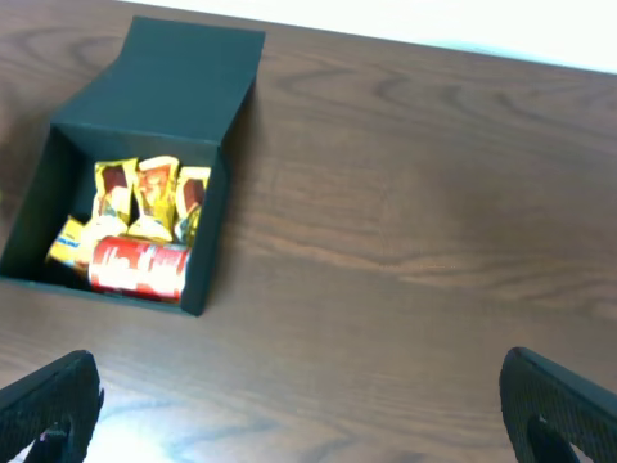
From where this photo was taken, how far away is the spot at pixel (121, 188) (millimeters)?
Approximately 480 mm.
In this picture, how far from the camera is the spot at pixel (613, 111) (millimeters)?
About 579 mm.
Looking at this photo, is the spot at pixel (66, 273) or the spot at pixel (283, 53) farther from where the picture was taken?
The spot at pixel (283, 53) is further.
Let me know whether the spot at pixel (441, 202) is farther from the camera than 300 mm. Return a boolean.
true
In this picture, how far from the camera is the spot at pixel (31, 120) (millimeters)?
I'd estimate 547 mm.
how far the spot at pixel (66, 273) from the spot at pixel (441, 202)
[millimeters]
The distance is about 461 mm.
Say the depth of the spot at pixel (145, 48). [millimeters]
It's 587 mm away.
